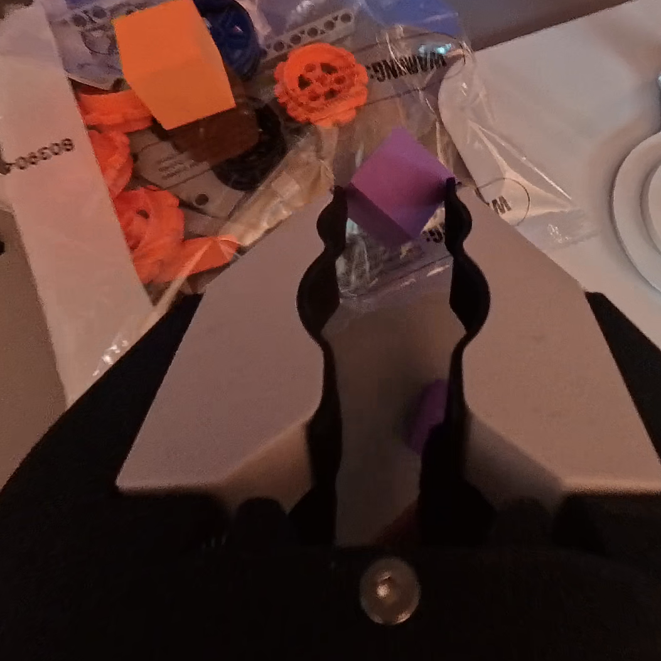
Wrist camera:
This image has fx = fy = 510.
<question>6 centimetres: is the purple cube at [397, 186] farther than that from the camera?</question>
<answer>yes</answer>
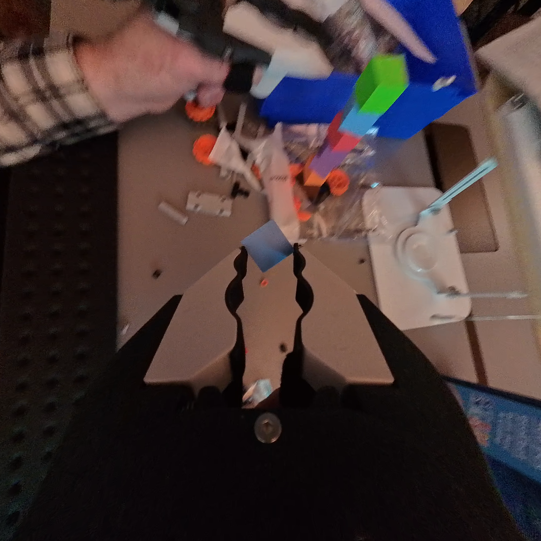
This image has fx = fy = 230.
<question>40 centimetres: is the cube tower at [380, 84] farther than that from the camera?</question>
<answer>no</answer>
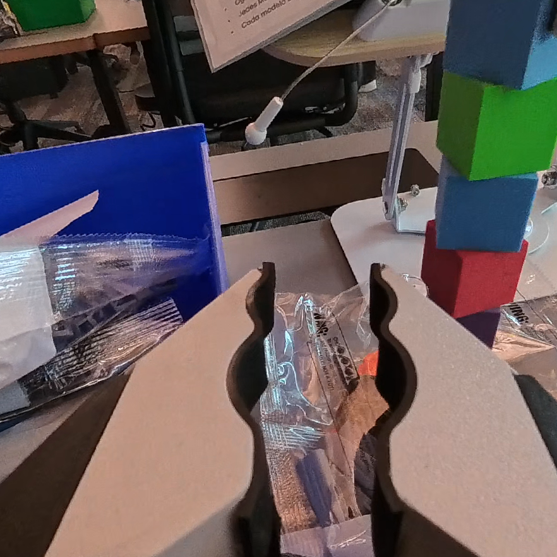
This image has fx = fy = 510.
<question>9 centimetres: is the green cube at [502, 129] farther than that from the camera?</question>
<answer>yes</answer>
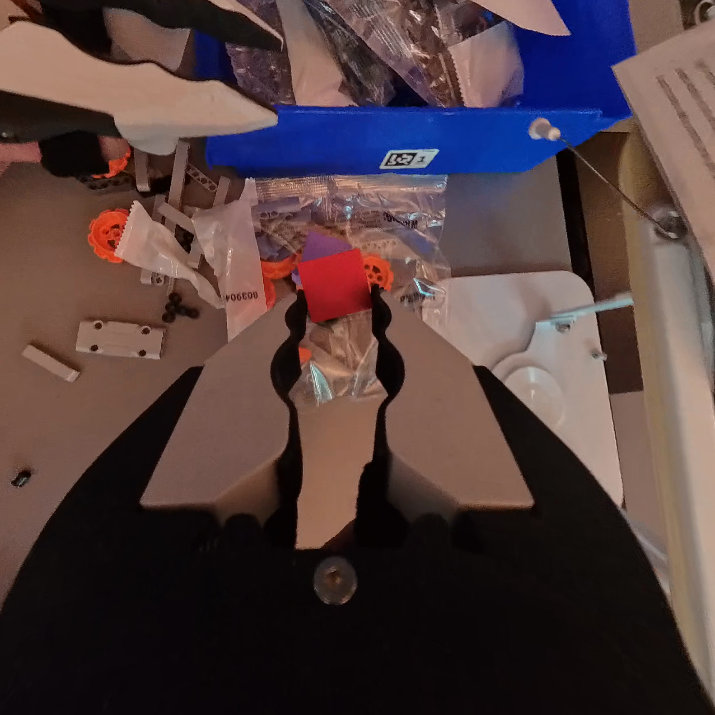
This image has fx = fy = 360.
<question>30 centimetres: is the red cube at [334, 284] farther than that from the camera?</question>
<answer>no</answer>
